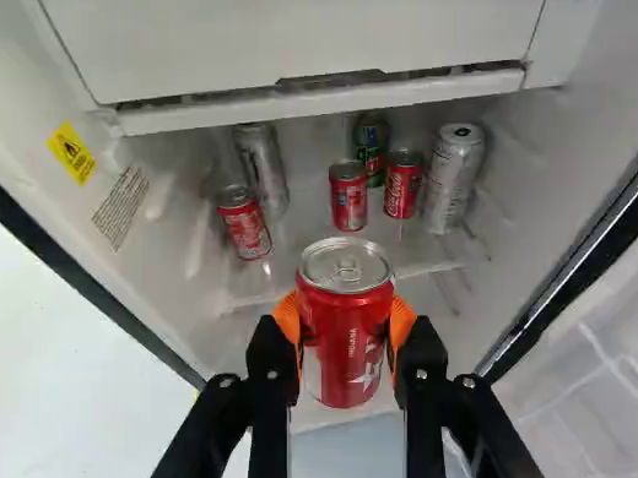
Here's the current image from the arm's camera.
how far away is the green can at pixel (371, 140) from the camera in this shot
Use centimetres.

around 46.4 cm

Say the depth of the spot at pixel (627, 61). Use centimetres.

around 20.0 cm

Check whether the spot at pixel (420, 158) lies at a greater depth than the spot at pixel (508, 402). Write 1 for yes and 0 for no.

1

